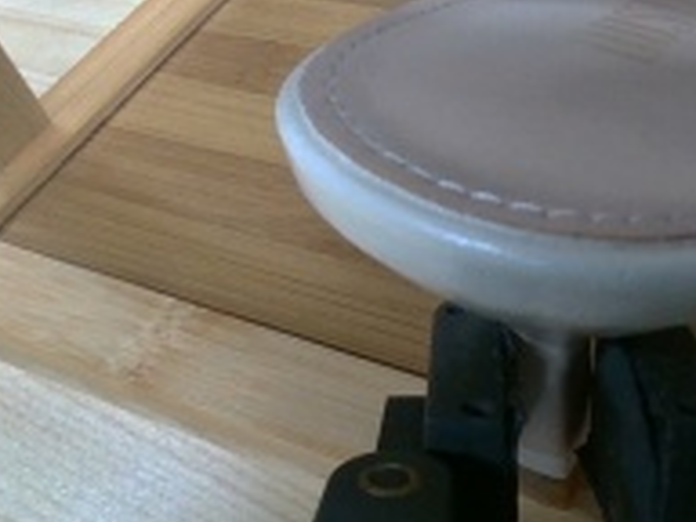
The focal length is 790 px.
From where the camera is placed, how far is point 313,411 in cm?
13.5

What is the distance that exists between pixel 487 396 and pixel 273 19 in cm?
16.6

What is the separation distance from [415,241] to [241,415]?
2.65 inches

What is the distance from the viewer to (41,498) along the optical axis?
0.148 metres

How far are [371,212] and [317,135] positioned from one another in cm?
1.3

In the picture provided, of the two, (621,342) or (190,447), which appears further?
(190,447)

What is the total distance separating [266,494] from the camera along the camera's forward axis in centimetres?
13.7

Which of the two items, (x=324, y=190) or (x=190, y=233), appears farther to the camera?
(x=190, y=233)

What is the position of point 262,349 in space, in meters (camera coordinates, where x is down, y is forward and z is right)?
(0.016, 0.146, -0.015)

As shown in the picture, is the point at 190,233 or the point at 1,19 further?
the point at 1,19

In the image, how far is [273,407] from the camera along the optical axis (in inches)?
5.42

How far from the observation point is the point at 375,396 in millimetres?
133

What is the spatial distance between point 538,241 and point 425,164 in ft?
0.055

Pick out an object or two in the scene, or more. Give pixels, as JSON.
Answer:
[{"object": "pale sandal", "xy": [585, 143]}]

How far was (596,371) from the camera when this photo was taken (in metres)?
0.090

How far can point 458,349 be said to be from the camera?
0.287ft

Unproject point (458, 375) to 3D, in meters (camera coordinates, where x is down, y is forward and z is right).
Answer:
(0.012, 0.083, 0.012)

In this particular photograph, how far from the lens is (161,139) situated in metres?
0.199
